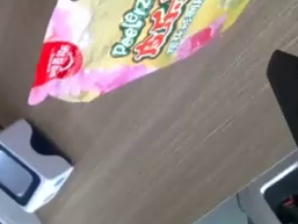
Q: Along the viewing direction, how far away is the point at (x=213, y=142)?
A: In camera coordinates, the point at (x=213, y=142) has a depth of 42.1cm.
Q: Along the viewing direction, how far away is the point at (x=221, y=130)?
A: In camera coordinates, the point at (x=221, y=130) has a depth of 41.3cm.
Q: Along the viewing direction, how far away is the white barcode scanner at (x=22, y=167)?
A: In camera coordinates, the white barcode scanner at (x=22, y=167) has a depth of 50.5cm.
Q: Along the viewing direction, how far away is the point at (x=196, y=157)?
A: In camera coordinates, the point at (x=196, y=157) has a depth of 43.7cm.
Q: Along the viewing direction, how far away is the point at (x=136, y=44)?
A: In camera coordinates, the point at (x=136, y=44) has a depth of 26.6cm.
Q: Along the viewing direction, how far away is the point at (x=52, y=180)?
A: In camera coordinates, the point at (x=52, y=180) has a depth of 50.9cm.
